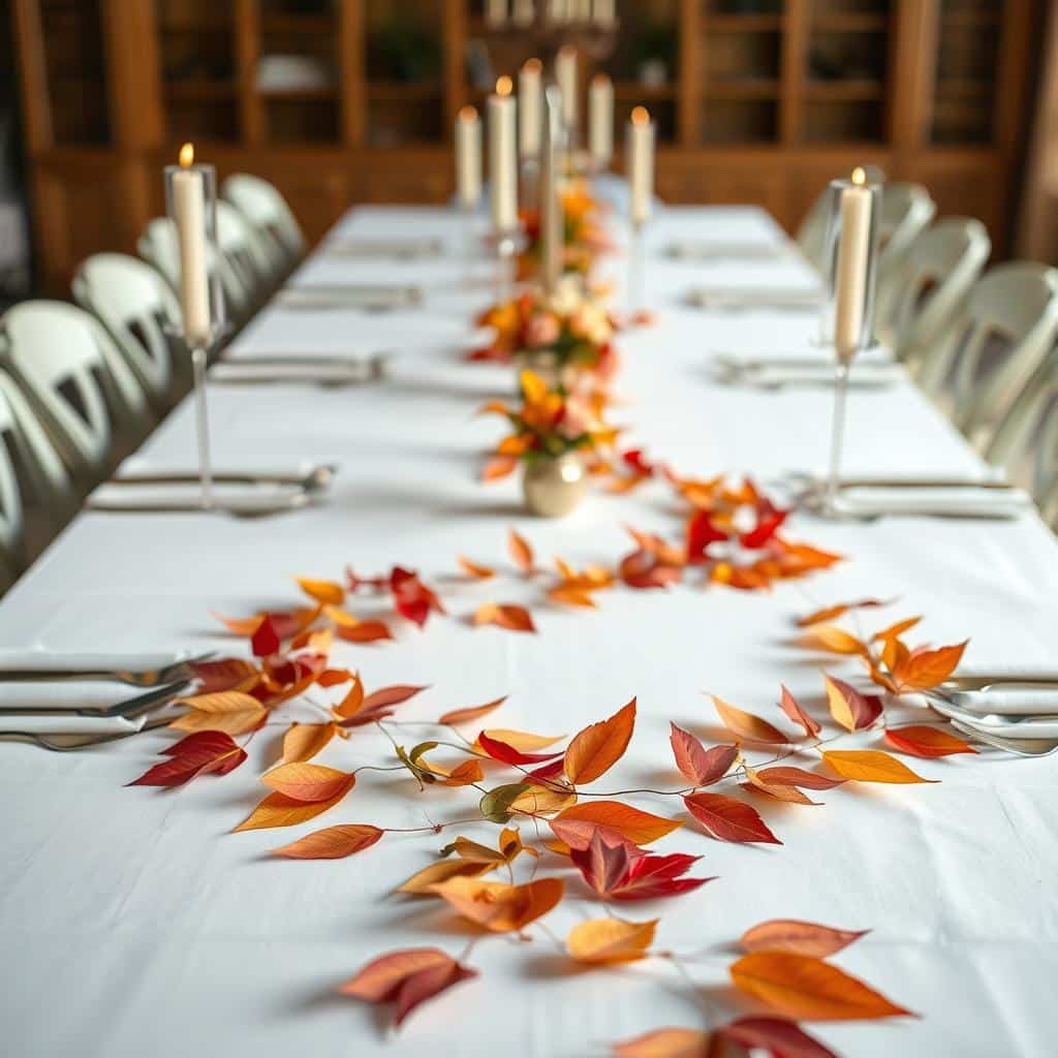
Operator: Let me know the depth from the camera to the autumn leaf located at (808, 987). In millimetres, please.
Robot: Around 1398 millimetres.
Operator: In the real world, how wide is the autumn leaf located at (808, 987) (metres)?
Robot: Around 0.039 metres.
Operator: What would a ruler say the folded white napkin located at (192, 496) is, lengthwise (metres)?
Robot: Around 0.212 metres.
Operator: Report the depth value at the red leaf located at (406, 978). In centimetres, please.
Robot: Around 140.6 centimetres.
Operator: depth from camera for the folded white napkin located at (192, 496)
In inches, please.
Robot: Around 82.9 inches.
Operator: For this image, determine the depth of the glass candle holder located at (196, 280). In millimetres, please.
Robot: Around 2030 millimetres.
